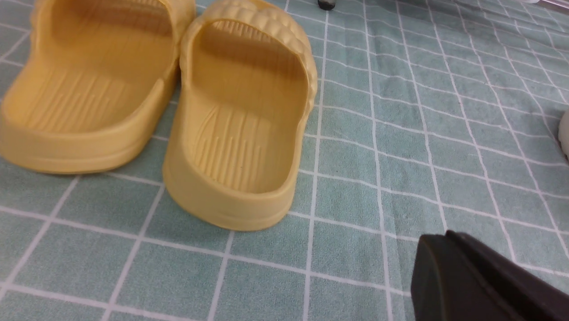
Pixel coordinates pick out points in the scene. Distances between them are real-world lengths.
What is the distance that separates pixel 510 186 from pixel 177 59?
0.901ft

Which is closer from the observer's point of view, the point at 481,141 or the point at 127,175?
the point at 127,175

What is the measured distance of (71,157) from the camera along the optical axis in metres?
0.214

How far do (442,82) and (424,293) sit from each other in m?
0.358

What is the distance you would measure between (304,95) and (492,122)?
0.208 meters

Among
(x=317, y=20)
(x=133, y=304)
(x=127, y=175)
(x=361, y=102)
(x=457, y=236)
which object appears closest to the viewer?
(x=457, y=236)

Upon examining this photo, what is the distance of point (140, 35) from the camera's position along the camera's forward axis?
32.8 centimetres

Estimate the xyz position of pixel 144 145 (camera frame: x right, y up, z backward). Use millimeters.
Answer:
(-87, 9, -253)

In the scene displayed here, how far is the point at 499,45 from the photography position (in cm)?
52.8

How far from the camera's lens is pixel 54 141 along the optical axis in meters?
0.209

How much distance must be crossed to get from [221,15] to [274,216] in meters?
0.138

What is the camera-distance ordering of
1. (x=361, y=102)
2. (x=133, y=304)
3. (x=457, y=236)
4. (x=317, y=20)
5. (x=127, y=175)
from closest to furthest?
(x=457, y=236)
(x=133, y=304)
(x=127, y=175)
(x=361, y=102)
(x=317, y=20)

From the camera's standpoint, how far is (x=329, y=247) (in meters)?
0.241

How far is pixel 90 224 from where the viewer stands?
215 mm

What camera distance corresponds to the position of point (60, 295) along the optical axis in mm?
187

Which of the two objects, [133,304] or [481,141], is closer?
[133,304]

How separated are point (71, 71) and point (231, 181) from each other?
140 mm

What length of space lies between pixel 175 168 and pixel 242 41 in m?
0.167

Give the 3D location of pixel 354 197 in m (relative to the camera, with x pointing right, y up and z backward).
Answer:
(0.048, -0.025, -0.274)

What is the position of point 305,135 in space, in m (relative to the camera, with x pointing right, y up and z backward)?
(0.016, 0.019, -0.308)

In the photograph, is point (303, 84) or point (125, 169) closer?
point (125, 169)

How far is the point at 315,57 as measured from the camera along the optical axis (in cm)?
39.3

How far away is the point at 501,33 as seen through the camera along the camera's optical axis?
56.0cm
